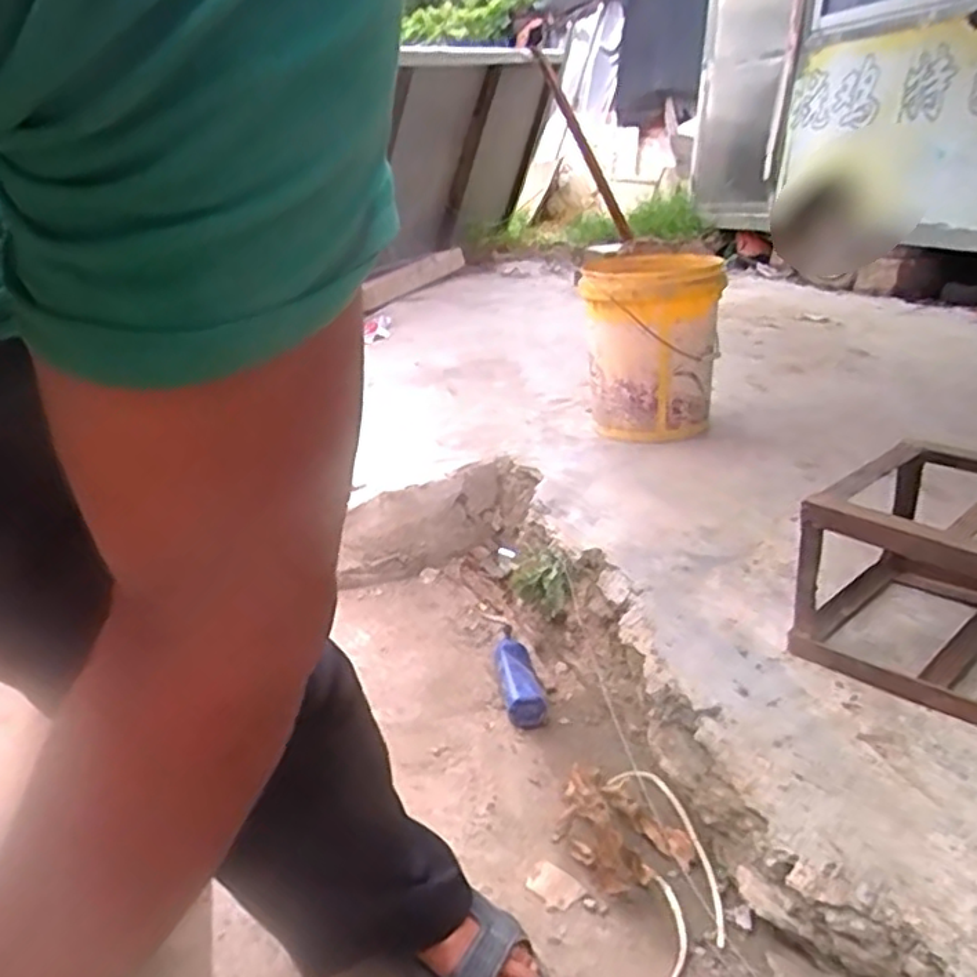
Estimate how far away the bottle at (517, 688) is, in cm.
127.6
